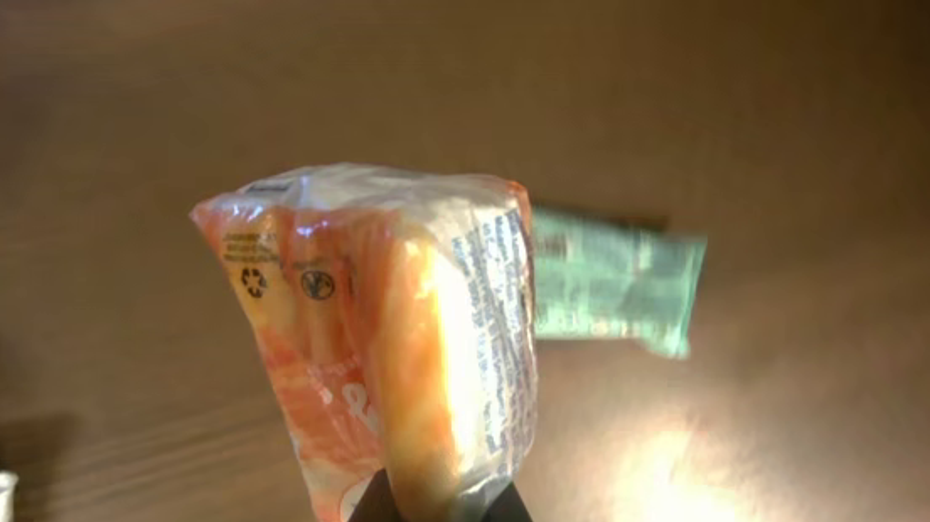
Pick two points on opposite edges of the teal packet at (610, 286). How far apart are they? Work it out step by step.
Actual size: about 7.8 cm
Opposite edges: (602, 337), (620, 226)
Size in pixels = sqrt((620 - 602)^2 + (337 - 226)^2) = 112 px
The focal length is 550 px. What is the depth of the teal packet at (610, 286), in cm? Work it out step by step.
Depth = focal length * actual size / size in pixels = 550 * 7.8 / 112 = 38.3 cm
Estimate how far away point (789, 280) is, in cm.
39.3
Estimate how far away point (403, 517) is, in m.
0.076
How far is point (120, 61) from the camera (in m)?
0.342
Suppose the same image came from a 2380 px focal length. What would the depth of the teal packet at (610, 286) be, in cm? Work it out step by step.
Depth = focal length * actual size / size in pixels = 2380 * 7.8 / 112 = 165.8 cm
